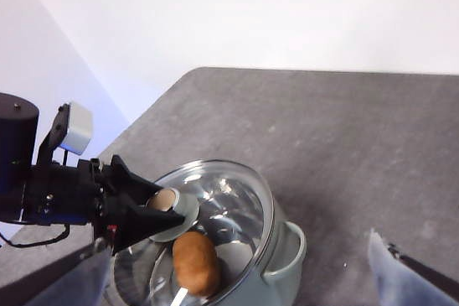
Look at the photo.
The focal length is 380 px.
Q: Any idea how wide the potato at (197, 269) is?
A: 2.2 in.
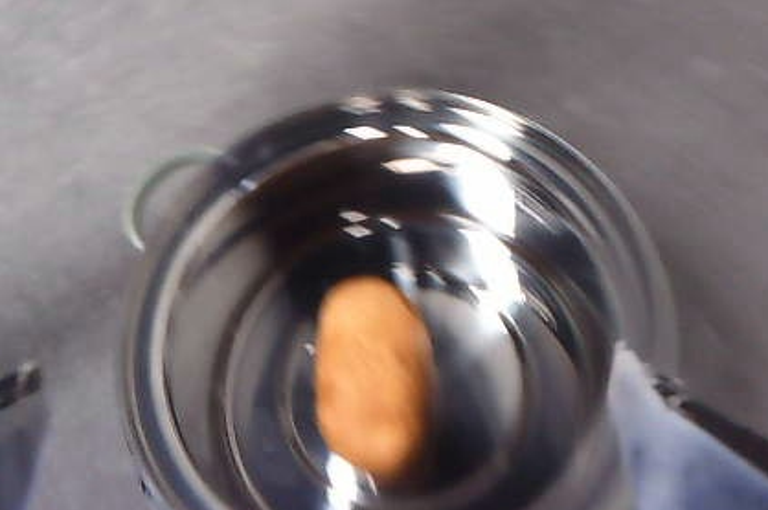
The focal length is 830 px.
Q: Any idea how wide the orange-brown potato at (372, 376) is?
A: 2.1 in.
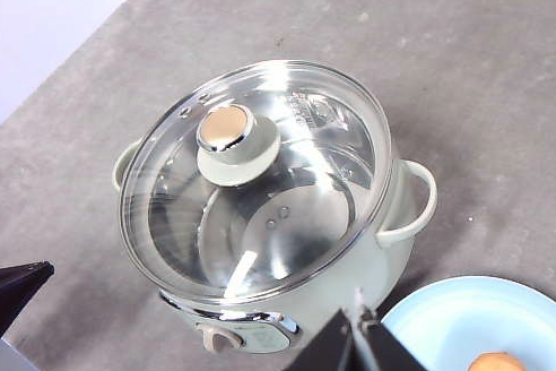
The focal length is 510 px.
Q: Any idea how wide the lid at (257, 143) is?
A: 9.4 in.
